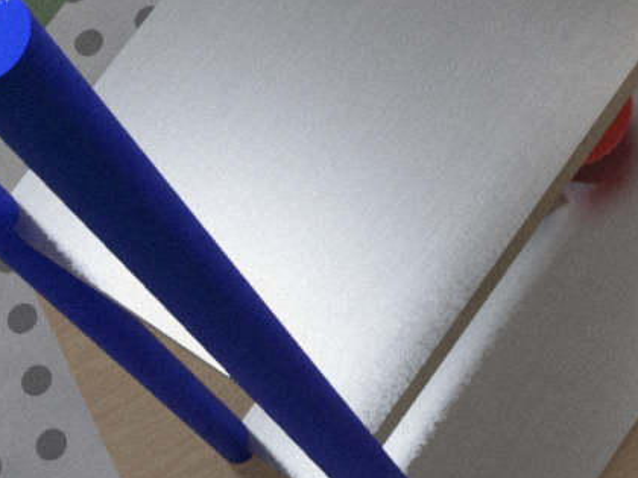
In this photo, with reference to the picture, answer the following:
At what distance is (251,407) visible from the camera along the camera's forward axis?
1007mm

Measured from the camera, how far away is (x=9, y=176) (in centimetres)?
109.9

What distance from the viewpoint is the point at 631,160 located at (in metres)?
0.989

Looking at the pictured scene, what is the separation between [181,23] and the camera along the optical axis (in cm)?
71.4

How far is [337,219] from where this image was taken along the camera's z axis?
2.191ft

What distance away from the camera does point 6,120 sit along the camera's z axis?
35.9 cm

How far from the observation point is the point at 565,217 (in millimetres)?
986

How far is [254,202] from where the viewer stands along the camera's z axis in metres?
0.678
